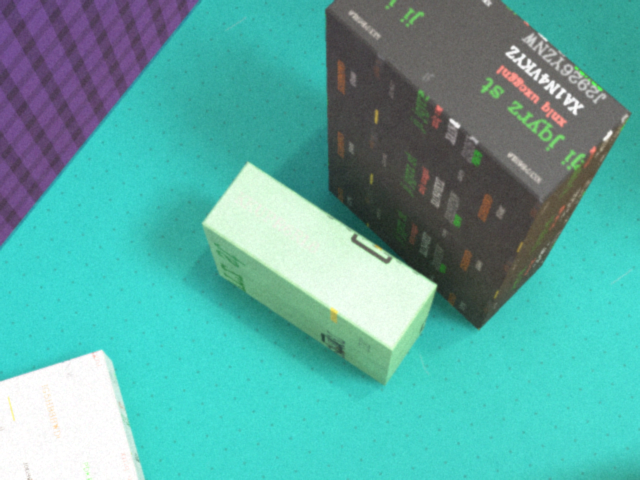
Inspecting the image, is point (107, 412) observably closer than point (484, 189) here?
No

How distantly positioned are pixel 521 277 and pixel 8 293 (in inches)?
8.26

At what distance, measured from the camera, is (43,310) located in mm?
535

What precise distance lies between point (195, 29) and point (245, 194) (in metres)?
0.129

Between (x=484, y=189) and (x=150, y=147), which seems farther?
(x=150, y=147)

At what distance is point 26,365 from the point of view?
1.734 feet

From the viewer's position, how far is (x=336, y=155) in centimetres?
49.6

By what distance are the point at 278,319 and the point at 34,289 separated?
0.102 meters

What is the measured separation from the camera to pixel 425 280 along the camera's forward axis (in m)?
0.459

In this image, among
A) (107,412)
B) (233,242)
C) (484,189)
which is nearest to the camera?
(484,189)

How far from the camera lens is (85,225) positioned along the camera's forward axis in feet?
1.787

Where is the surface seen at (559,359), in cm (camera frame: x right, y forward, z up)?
(9.7, 52.6, -4.8)

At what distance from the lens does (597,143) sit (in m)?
0.369

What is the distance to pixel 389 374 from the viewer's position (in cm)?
50.8

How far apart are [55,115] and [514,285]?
0.871 meters

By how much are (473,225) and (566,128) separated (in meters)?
0.068

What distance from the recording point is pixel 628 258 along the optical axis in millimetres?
538

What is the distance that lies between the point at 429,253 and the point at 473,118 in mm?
133

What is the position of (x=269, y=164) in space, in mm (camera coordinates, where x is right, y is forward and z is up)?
(-21, 551, 32)

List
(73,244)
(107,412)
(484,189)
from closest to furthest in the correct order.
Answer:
(484,189)
(107,412)
(73,244)

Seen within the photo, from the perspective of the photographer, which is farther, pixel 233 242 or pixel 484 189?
pixel 233 242

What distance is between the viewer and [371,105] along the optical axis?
0.417 metres

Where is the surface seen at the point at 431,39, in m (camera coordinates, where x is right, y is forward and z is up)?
(0.033, 0.379, 0.059)
